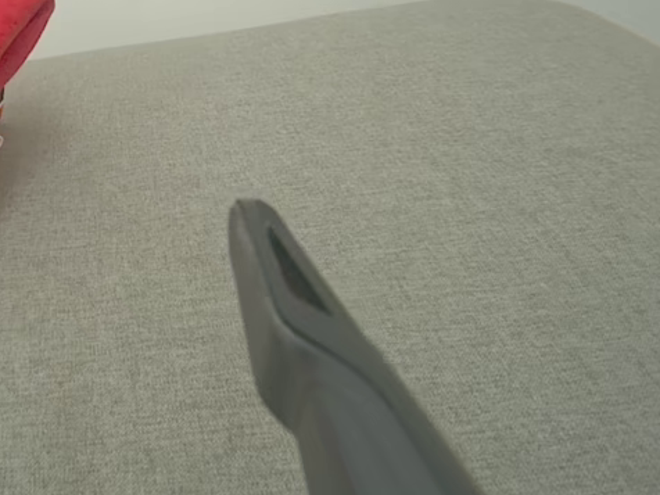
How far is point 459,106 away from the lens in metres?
0.365

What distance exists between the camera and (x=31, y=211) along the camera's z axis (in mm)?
277

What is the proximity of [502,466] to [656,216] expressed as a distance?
0.138 metres

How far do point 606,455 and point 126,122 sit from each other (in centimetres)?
25.0

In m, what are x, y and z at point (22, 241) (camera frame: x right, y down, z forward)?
(-0.123, -0.001, 0.260)

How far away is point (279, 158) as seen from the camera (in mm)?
318

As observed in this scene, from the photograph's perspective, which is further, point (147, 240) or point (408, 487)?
point (147, 240)

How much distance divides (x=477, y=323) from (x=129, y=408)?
0.118 m

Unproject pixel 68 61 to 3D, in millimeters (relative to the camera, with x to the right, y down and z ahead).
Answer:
(-173, -128, 433)

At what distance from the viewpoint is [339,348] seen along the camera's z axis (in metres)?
0.086

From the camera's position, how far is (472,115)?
35.8cm

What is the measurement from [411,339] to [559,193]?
10.6 centimetres

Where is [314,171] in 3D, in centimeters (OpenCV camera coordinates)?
(-0.7, -3.4, 31.2)

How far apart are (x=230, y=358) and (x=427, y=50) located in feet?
0.883

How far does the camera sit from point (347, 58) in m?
0.419

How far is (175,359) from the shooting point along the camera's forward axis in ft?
0.739

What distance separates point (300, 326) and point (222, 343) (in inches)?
5.84

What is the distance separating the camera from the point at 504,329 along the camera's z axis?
0.249 metres

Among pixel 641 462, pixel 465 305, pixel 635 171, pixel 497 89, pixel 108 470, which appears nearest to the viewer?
pixel 108 470

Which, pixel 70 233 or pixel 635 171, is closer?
pixel 70 233

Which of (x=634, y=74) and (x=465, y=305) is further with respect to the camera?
(x=634, y=74)

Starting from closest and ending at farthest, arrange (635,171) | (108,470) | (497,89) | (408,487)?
(408,487) < (108,470) < (635,171) < (497,89)

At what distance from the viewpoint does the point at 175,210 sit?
283 mm
